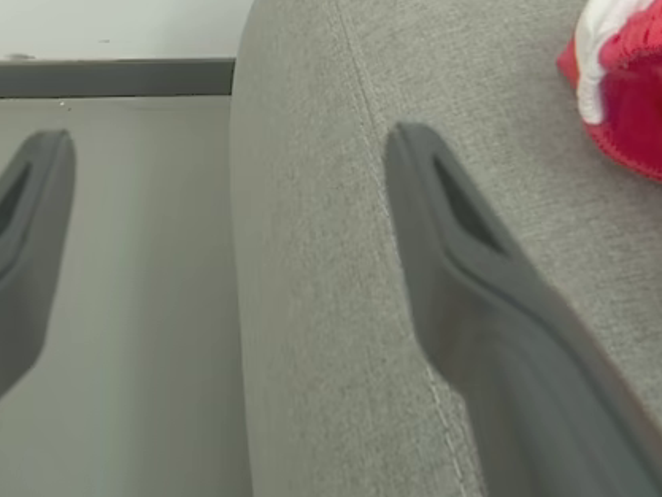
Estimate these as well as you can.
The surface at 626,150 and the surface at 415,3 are 12.4 centimeters apart.
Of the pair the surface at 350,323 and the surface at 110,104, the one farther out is the surface at 110,104.
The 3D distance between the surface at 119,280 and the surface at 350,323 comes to 42.2 centimeters.
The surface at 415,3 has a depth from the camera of 32.4 centimeters.
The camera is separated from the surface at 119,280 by 65.0 centimeters.
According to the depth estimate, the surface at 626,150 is 23.3 centimeters from the camera.
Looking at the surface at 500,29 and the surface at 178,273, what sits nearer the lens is the surface at 500,29.
